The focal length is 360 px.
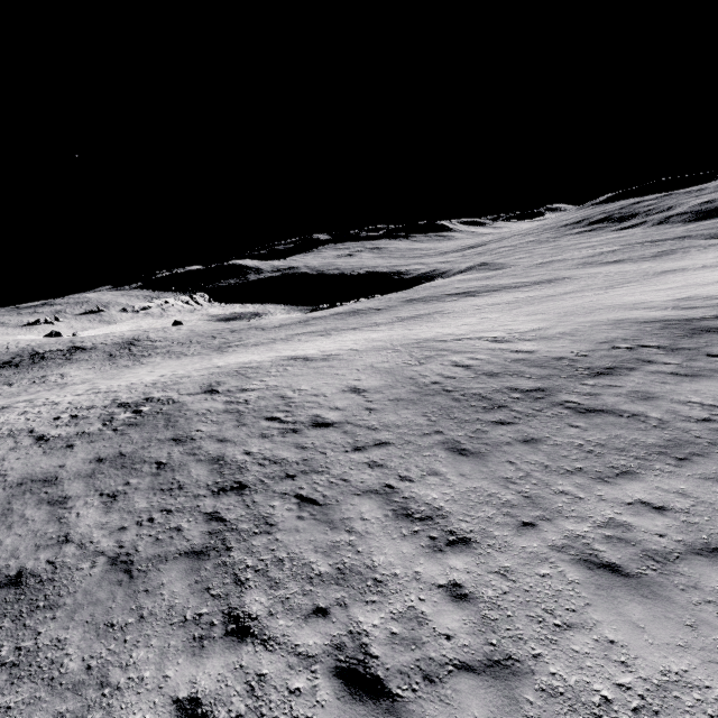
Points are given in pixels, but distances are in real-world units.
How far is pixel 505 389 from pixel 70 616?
12693 millimetres

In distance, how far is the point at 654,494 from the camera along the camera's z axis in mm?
7082

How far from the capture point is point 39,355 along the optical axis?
59.9m

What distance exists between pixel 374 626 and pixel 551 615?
2.61m

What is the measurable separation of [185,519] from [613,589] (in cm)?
868

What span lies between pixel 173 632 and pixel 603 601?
6786 millimetres

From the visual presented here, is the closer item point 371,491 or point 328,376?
point 371,491

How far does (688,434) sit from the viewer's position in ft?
28.4

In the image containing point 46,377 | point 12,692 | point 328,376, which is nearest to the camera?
point 12,692

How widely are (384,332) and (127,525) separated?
25784mm

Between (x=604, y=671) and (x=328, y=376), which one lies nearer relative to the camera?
(x=604, y=671)

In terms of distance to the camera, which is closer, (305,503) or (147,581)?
(147,581)

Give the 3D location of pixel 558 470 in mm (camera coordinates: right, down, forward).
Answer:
(4563, 2558, 8227)

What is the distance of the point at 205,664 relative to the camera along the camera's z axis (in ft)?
17.7

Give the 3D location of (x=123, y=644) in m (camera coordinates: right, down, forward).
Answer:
(-3.87, 4.70, 5.91)

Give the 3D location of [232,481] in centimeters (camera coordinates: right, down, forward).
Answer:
(-349, 340, 992)

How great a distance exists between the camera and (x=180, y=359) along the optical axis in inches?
1649

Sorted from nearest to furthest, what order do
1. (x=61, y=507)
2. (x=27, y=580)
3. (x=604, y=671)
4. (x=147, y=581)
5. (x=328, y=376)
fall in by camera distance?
1. (x=604, y=671)
2. (x=147, y=581)
3. (x=27, y=580)
4. (x=61, y=507)
5. (x=328, y=376)

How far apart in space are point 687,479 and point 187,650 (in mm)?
9752

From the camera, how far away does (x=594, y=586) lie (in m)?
5.52

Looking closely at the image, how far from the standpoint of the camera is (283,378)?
18609mm

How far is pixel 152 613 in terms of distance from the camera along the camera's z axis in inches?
252

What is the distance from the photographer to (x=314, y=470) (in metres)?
9.81
